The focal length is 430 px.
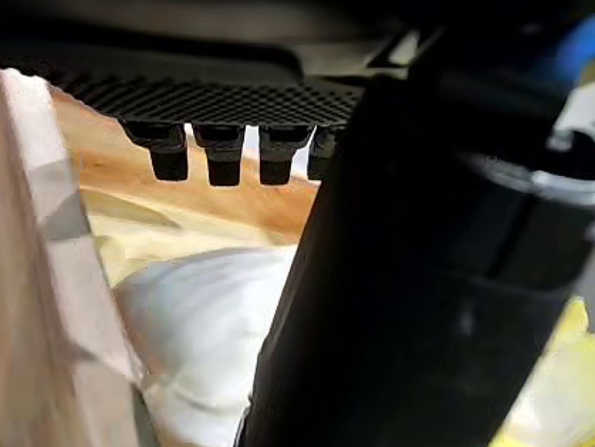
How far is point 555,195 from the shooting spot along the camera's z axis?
0.05 meters

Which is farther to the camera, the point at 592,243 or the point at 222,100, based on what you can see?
the point at 222,100

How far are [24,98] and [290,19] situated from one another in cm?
9.1

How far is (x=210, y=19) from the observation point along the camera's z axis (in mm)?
51

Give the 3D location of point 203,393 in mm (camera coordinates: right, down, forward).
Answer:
(-30, 56, 136)

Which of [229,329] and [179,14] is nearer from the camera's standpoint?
[179,14]

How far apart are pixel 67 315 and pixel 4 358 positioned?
2.6 cm

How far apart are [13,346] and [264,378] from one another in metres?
0.06

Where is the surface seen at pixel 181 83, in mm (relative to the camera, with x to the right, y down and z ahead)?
(-18, -22, 66)

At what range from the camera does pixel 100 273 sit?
0.280ft

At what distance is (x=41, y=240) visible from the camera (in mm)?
85

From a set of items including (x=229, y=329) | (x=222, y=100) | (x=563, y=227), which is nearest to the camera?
(x=563, y=227)

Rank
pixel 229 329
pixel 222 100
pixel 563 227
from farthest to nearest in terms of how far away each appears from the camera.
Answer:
pixel 229 329 → pixel 222 100 → pixel 563 227

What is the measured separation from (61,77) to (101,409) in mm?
56

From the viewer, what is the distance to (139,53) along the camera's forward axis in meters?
0.06

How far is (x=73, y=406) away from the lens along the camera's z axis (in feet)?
0.23

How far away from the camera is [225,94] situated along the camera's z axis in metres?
0.07

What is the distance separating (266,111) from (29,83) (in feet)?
0.25

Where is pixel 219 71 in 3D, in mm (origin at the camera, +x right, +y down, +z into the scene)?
(-11, -22, 61)

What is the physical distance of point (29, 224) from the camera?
89mm

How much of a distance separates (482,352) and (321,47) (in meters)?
0.04

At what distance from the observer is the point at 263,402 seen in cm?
6.6

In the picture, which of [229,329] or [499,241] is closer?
[499,241]
